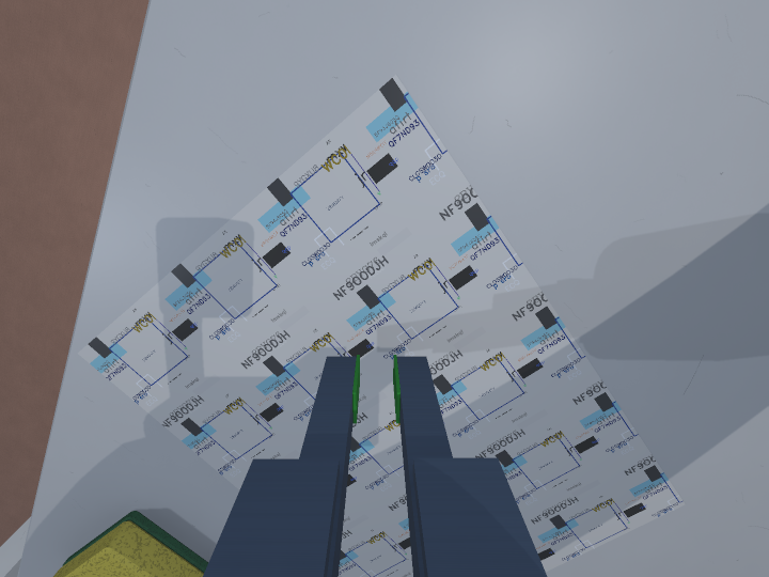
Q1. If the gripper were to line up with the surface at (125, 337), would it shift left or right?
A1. left

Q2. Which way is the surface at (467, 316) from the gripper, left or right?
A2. right

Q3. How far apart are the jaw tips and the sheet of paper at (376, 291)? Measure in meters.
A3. 0.037 meters

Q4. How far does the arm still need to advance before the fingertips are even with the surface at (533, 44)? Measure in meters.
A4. 0.018 meters

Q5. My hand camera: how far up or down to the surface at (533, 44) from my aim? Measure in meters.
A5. up: 0.136 meters

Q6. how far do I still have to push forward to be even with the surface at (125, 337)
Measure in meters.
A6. 0.024 meters

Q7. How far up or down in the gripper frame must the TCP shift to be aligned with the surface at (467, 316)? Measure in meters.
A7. up: 0.017 meters

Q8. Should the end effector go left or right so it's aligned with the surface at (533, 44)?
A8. right

